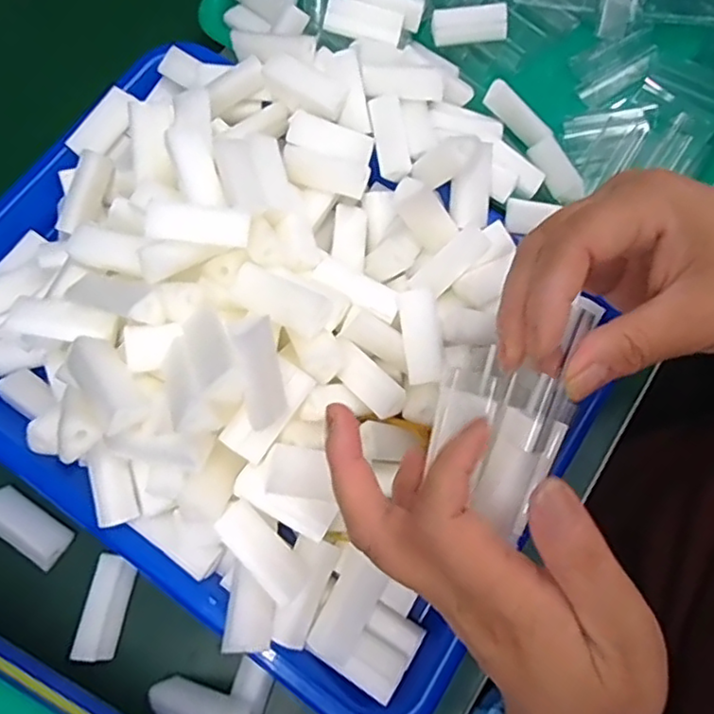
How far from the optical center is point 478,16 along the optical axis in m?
0.37

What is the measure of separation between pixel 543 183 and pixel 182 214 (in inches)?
7.87

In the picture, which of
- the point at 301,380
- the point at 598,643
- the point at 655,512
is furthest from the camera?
the point at 655,512

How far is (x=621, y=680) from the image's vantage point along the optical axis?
197mm

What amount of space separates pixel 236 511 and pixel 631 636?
0.532 ft

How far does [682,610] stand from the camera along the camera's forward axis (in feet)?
0.89

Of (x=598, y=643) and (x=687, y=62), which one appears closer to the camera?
(x=598, y=643)

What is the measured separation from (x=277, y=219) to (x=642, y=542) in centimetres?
25.6

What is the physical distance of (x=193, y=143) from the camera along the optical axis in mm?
304

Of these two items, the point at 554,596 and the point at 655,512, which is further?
the point at 655,512

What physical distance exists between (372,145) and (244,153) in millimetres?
71

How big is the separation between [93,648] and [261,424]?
0.466 ft

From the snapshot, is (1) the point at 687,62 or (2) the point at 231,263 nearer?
(2) the point at 231,263

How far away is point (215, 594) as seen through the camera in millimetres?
297

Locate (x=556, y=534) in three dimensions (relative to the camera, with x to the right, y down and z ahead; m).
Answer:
(0.061, 0.054, 0.194)

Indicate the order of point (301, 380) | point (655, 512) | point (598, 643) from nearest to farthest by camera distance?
point (598, 643) < point (301, 380) < point (655, 512)

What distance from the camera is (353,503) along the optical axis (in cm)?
22.2

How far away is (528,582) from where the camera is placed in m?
0.20

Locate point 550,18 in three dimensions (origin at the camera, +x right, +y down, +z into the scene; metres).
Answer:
(0.128, -0.224, 0.395)

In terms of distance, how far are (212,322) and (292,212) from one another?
0.09 m

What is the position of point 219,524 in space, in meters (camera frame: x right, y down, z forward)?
(-0.058, 0.071, 0.278)

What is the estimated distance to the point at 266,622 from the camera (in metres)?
0.29

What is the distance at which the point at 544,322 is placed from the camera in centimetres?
20.8
